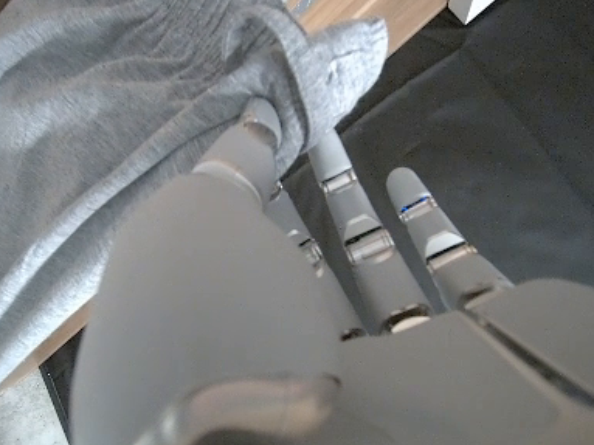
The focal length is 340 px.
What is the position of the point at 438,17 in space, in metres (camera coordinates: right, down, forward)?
(0.232, -0.318, 0.665)

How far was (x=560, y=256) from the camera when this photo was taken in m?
0.553

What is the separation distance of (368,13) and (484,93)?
0.238 meters

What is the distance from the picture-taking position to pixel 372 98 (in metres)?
0.673

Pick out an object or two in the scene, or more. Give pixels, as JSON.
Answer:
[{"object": "gray fabric", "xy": [92, 148]}]

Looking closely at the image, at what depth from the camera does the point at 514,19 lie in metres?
0.633

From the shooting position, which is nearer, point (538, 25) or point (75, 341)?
point (538, 25)

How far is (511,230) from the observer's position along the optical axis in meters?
0.575

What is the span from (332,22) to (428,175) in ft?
0.905

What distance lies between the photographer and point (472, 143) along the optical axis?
0.614m

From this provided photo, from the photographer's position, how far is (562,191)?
56.8 centimetres

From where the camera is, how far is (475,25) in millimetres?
649

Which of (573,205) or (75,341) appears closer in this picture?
(573,205)

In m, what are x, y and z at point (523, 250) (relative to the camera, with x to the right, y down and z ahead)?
(0.330, 0.042, 0.565)

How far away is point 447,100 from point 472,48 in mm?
83

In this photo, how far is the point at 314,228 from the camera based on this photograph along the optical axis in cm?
65.5

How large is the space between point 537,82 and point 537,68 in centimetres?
2.1

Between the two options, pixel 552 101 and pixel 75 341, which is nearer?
pixel 552 101
